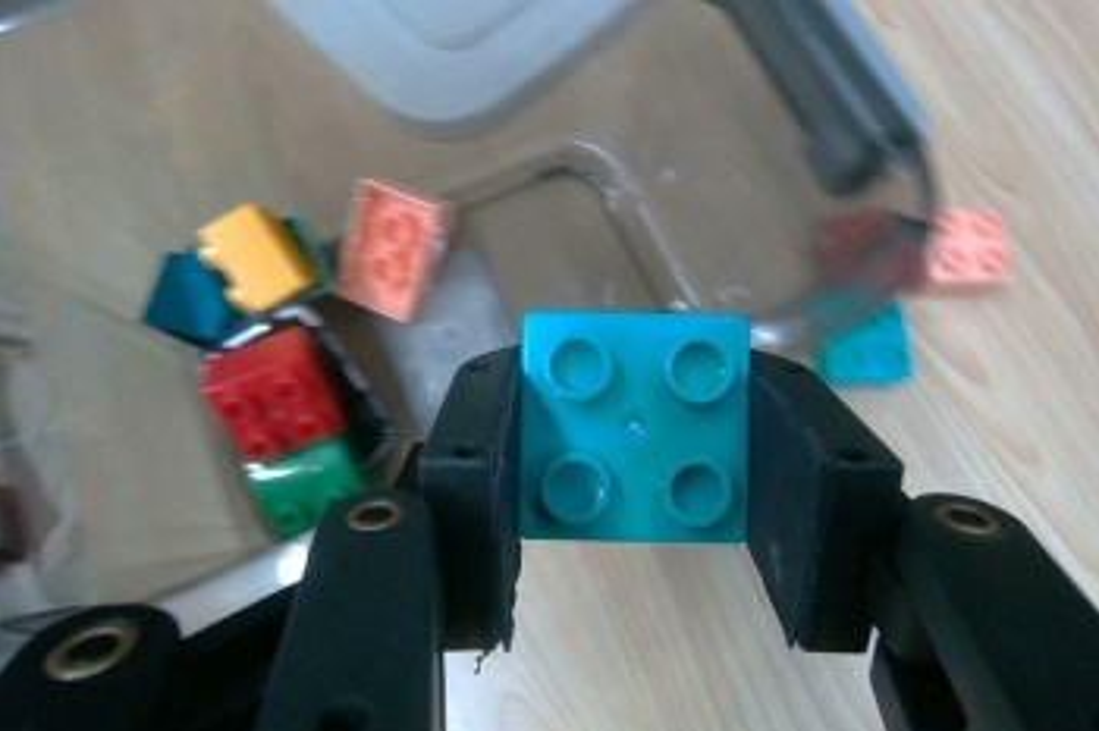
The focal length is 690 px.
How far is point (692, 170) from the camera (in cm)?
30.2
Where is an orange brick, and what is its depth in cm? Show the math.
Location: (403, 221)
Edge pixels: (371, 307), (410, 188)
Span in pixels = sqrt((410 - 371)**2 + (307 - 188)**2) = 125 px
True span ~ 5.0 cm
Distance from the camera = focal length * true span / span in pixels = 690 * 5.0 / 125 = 27.6 cm
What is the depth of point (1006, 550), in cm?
6.5
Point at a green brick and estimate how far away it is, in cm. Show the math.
Location: (309, 478)
Edge pixels: (263, 504), (352, 459)
Span in pixels = sqrt((352 - 263)**2 + (504 - 459)**2) = 100 px
True span ~ 3.2 cm
Distance from the camera = focal length * true span / span in pixels = 690 * 3.2 / 100 = 22.1 cm
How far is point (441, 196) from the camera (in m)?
0.297
